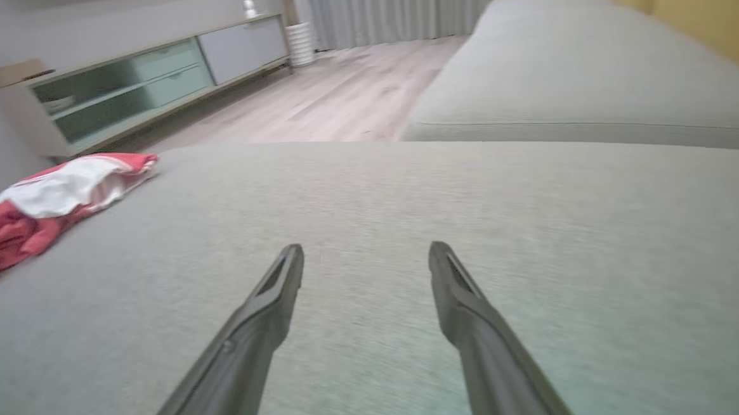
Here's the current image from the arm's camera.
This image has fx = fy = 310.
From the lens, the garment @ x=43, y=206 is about 315 millimetres away.
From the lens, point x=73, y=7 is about 1670 millimetres away.
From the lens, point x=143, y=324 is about 192 millimetres away.
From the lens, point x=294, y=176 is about 329 millimetres away.
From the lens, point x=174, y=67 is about 1925 millimetres away.
